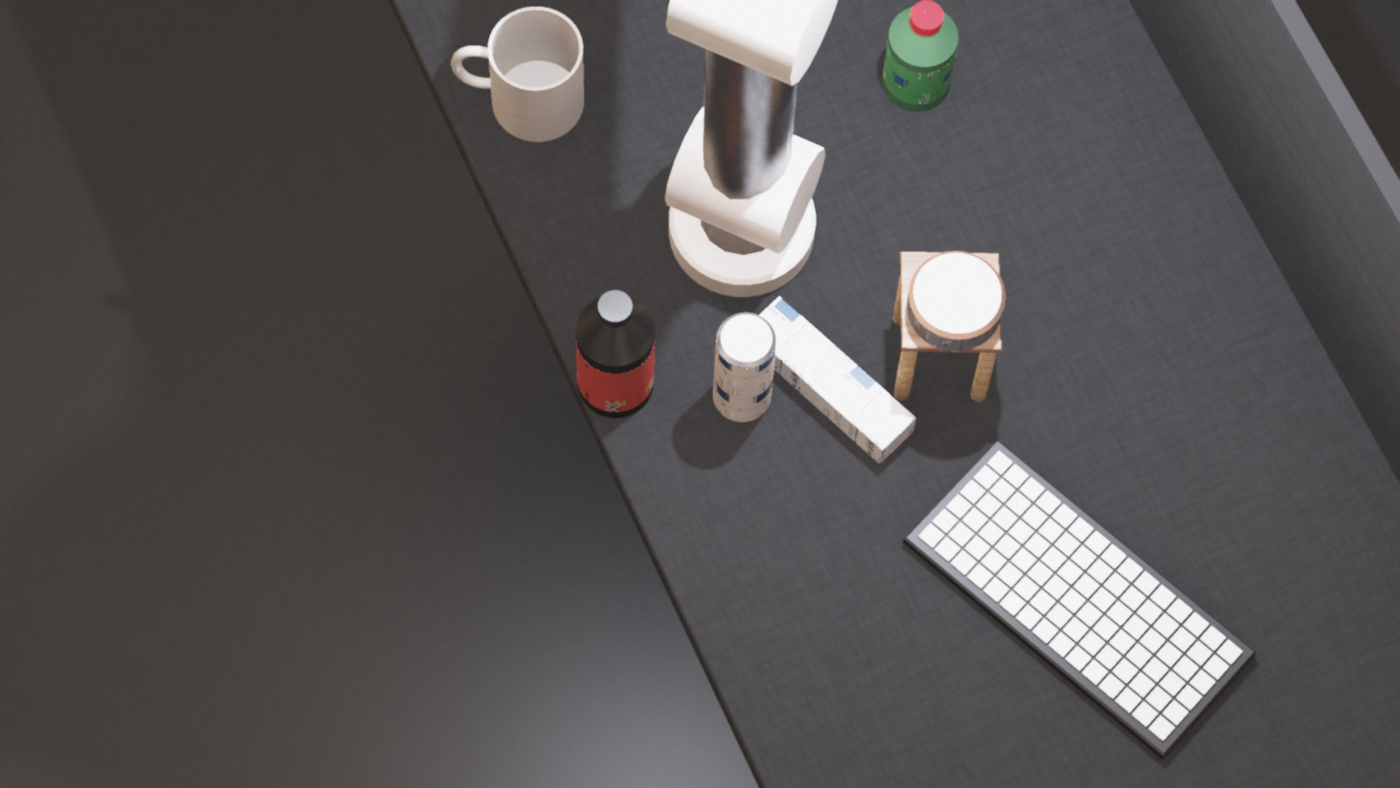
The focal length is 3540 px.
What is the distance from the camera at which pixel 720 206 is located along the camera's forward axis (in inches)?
124.10

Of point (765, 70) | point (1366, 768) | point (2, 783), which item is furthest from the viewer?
point (2, 783)

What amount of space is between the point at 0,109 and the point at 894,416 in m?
1.376

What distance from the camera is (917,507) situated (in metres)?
3.194

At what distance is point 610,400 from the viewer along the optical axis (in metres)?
3.184

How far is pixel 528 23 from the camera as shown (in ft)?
10.790

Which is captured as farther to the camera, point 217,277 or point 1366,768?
point 217,277

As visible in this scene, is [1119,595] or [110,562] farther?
[110,562]

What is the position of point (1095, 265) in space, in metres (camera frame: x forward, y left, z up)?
(3.291, -0.368, 0.119)

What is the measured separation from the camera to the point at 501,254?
4.030m

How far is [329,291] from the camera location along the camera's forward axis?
4008 mm

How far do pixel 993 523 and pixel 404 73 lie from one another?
1.223 metres

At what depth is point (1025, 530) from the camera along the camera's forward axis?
3.169m

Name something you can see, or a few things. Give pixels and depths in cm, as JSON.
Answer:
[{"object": "mug", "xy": [531, 73], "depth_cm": 335.3}, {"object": "can", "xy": [955, 301], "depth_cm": 309.9}]

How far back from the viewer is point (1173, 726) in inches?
122.08

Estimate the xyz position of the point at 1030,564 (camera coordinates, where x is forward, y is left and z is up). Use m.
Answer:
(3.157, -0.295, -0.152)

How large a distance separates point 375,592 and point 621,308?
892mm

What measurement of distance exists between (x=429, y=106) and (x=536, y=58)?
764 mm
